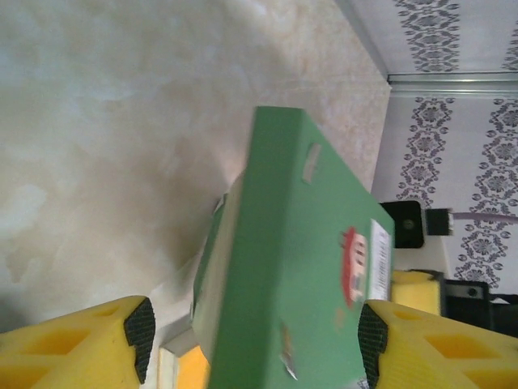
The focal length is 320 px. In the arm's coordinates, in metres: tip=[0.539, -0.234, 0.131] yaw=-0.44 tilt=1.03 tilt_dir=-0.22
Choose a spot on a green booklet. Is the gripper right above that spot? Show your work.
Green booklet: pixel (299, 267)
Going straight down, the gripper lands at: (256, 313)
Gap right in the picture ≈ 0.016 m
Gap up in the picture ≈ 0.010 m
Picture right, in the arm's axes = (cos(yaw), sin(yaw)) = (cos(-0.44), sin(-0.44)) = (0.905, -0.426)
Picture up, in the arm's axes = (-sin(yaw), cos(yaw)) = (0.426, 0.905)
Move = gap right × picture right + gap up × picture up = 0.016 × (0.905, -0.426) + 0.010 × (0.426, 0.905) = (0.019, 0.002) m
New position = tip + move = (0.539, -0.234) + (0.019, 0.002) = (0.558, -0.232) m
Length of the move = √(0.019² + 0.002²) = 0.019 m
Lined up (within 0.02 m)? 0.019 < 0.02, so yes
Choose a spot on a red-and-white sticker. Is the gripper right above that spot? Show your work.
Red-and-white sticker: pixel (360, 263)
Going straight down, the gripper lands at: (256, 313)
Gap right in the picture ≈ 0.072 m
Gap up in the picture ≈ -0.012 m, ignoring height (the point only appears above the landing spot because of the viewpoint)
Picture right, in the arm's axes = (cos(yaw), sin(yaw)) = (cos(-0.44), sin(-0.44)) = (0.905, -0.426)
Picture up, in the arm's axes = (-sin(yaw), cos(yaw)) = (0.426, 0.905)
Move = gap right × picture right + gap up × picture up = 0.072 × (0.905, -0.426) + (-0.012) × (0.426, 0.905) = (0.060, -0.042) m
New position = tip + move = (0.539, -0.234) + (0.060, -0.042) = (0.599, -0.276) m
Length of the move = √(0.060² + (-0.042)²) = 0.073 m
Lined up (within 0.02 m)? 0.073 ≥ 0.02, so no
